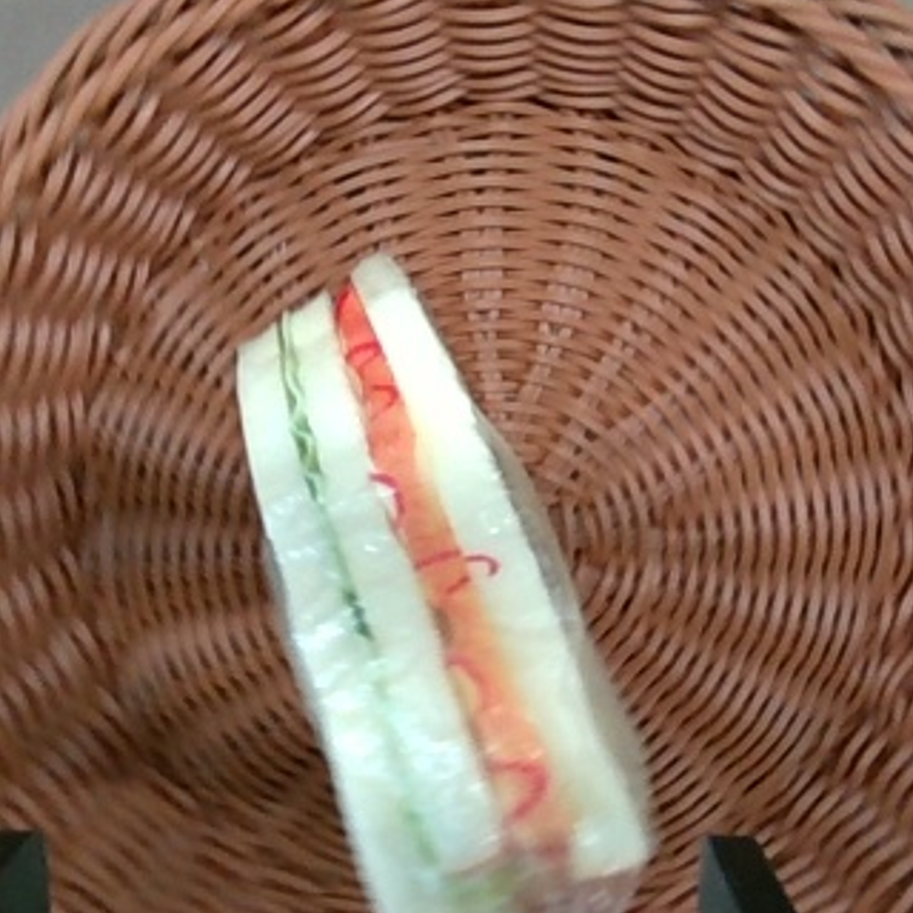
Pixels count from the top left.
Gripper-frame vertical error to the sandwich seen at <426, 657>, in m? A correction of 0.02 m up.
To get the tool pointing straight at the reddish-brown wicker basket seen at <831, 369>, which way do I go and by how much, in m? The move is 0.11 m right and 0.06 m up.
Is the reddish-brown wicker basket seen at <831, 369> still farther away than 0.3 m along the line the tool tip is pointing? Reply YES or NO. NO
